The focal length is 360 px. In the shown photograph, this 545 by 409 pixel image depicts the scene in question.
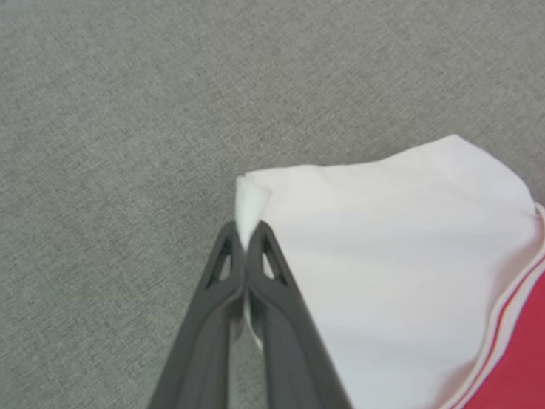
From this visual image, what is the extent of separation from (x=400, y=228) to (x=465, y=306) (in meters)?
0.042

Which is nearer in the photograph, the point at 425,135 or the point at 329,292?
the point at 329,292

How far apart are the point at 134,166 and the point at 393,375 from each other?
0.144 meters

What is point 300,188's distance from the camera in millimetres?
160

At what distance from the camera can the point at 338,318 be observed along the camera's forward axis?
15.5 cm

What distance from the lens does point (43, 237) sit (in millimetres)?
154

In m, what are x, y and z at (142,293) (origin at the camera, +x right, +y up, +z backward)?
(-0.055, -0.038, -0.154)

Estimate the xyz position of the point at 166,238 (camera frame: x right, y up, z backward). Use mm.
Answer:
(-47, -15, -160)

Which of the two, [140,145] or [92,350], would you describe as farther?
[140,145]

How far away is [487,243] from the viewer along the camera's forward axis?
170mm

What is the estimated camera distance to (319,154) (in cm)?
17.9

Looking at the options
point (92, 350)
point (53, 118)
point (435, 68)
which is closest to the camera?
point (92, 350)

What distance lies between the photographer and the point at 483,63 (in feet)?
0.679

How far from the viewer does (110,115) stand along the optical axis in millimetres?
174

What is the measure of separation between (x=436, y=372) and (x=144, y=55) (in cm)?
20.1

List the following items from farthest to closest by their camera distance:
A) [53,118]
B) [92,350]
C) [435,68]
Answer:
[435,68] > [53,118] > [92,350]

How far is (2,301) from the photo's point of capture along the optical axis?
0.479 feet

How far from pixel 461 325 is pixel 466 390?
2.5 cm

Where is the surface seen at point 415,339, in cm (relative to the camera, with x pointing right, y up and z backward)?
(5.8, -5.5, -16.0)

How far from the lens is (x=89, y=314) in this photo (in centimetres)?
14.9

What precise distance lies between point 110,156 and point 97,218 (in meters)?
0.031

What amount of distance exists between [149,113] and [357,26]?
0.126 m
